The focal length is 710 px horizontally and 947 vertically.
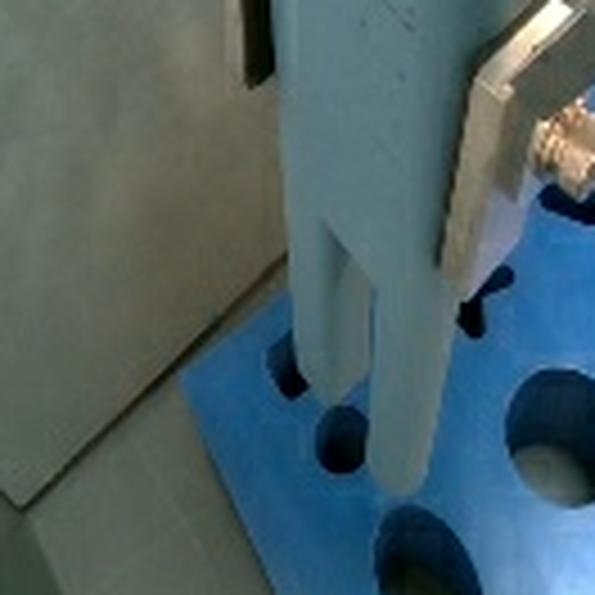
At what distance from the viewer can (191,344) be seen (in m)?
0.361

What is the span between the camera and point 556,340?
0.906ft

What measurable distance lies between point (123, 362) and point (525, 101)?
0.271 meters

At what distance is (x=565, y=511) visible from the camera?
24.6cm

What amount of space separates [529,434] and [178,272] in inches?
6.86

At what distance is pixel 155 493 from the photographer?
1.077 ft

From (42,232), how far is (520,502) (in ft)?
0.736

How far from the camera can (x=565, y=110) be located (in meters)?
0.104

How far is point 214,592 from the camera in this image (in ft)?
0.996

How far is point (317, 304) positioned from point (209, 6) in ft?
0.644

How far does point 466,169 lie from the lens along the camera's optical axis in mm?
117

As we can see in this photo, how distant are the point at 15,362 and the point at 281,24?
9.05 inches

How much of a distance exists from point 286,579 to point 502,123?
0.178 meters

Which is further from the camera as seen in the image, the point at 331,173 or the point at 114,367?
the point at 114,367

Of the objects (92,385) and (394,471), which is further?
(92,385)

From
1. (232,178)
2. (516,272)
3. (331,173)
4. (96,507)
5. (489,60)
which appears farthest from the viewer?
(232,178)

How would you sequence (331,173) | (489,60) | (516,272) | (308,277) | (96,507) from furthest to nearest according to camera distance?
(96,507) → (516,272) → (308,277) → (331,173) → (489,60)

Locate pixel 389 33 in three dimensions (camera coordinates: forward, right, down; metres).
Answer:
(0.112, 0.015, -0.032)

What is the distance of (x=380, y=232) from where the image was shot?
14.5 cm

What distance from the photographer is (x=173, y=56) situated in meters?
0.344

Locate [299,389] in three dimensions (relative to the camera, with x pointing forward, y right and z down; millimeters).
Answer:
(317, 1, 31)

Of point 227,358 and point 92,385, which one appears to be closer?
point 227,358

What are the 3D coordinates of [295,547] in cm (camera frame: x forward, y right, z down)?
(25.5, -0.1, 6.7)
